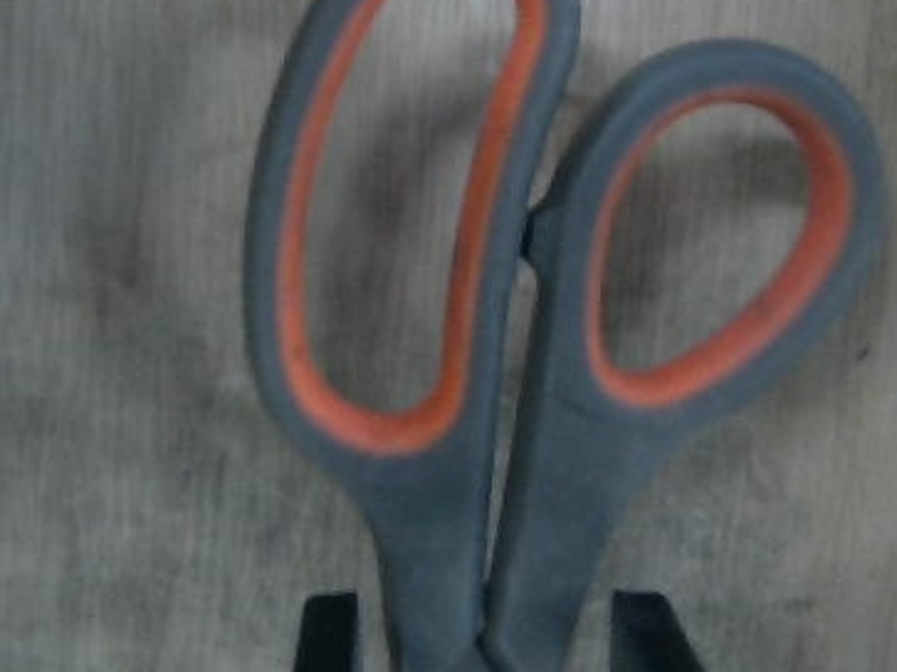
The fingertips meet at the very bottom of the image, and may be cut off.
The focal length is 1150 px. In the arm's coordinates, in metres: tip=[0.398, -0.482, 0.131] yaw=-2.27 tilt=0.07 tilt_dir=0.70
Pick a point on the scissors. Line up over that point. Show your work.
Scissors: pixel (478, 636)
Where the gripper would land: (483, 647)
Error right in the image ≈ -0.001 m
Error up in the image ≈ 0.002 m
Image right, in the arm's axes = (cos(yaw), sin(yaw)) = (cos(-2.27), sin(-2.27)) = (-0.644, -0.765)
Image up, in the arm's axes = (-sin(yaw), cos(yaw)) = (0.765, -0.644)
Move = error right × image right + error up × image up = -0.001 × (-0.644, -0.765) + 0.002 × (0.765, -0.644) = (0.002, -0.001) m
Target = tip + move = (0.398, -0.482) + (0.002, -0.001) = (0.400, -0.483) m
Length of the move = √(0.002² + (-0.001)²) = 0.002 m
Lined up before moving (within 0.02 m)? 0.002 < 0.02, so yes
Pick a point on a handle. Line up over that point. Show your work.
Handle: pixel (418, 465)
Where the gripper would land: (483, 647)
Error right in the image ≈ -0.009 m
Error up in the image ≈ 0.031 m
Image right, in the arm's axes = (cos(yaw), sin(yaw)) = (cos(-2.27), sin(-2.27)) = (-0.644, -0.765)
Image up, in the arm's axes = (-sin(yaw), cos(yaw)) = (0.765, -0.644)
Move = error right × image right + error up × image up = -0.009 × (-0.644, -0.765) + 0.031 × (0.765, -0.644) = (0.030, -0.013) m
Target = tip + move = (0.398, -0.482) + (0.030, -0.013) = (0.428, -0.495) m
Length of the move = √(0.030² + (-0.013)²) = 0.033 m
Lined up before moving (within 0.02 m)? 0.033 ≥ 0.02, so no
